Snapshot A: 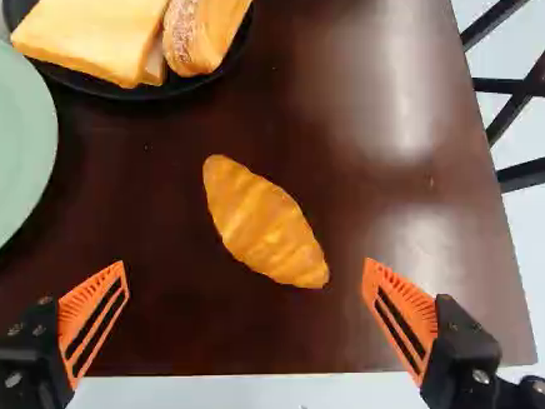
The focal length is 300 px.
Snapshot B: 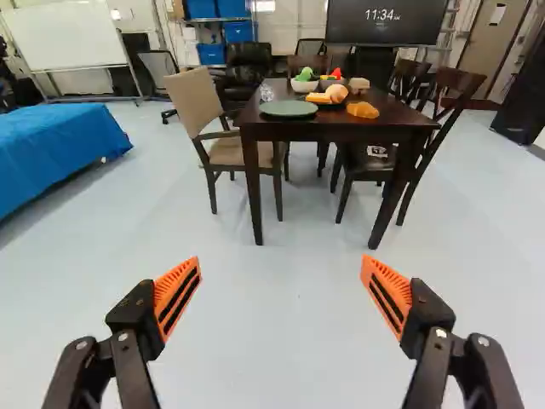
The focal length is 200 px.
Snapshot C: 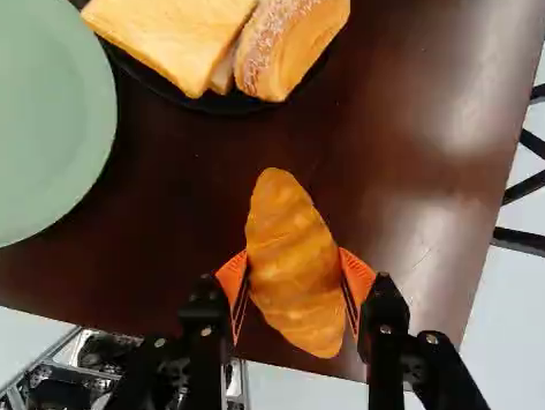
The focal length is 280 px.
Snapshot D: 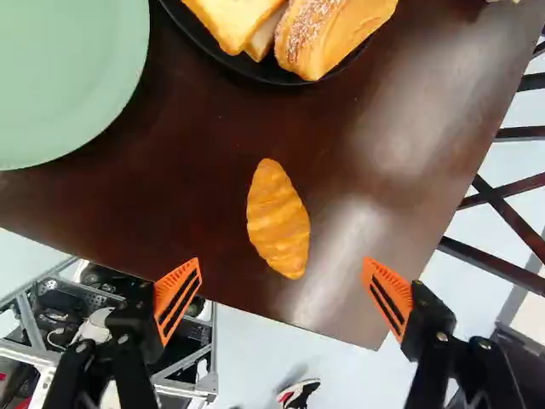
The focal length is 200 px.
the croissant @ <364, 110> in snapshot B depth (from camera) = 76.7 cm
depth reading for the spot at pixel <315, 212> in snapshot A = 29.1 cm
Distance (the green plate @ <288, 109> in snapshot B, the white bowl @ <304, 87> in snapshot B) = 36.0 cm
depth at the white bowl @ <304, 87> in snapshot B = 111.3 cm
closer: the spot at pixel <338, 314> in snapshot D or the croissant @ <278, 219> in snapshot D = The croissant @ <278, 219> in snapshot D
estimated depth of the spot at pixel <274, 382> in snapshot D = 121.4 cm
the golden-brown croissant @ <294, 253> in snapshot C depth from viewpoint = 16.5 cm
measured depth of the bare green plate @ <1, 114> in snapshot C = 25.8 cm
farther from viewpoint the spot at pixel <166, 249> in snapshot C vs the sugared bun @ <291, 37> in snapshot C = The spot at pixel <166, 249> in snapshot C
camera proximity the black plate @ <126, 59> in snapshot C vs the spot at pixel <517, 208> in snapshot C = The black plate @ <126, 59> in snapshot C
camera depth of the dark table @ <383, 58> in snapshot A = 36.5 cm
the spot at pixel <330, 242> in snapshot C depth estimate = 17.4 cm
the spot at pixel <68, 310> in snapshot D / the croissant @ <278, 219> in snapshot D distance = 71.2 cm
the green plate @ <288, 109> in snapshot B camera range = 86.8 cm
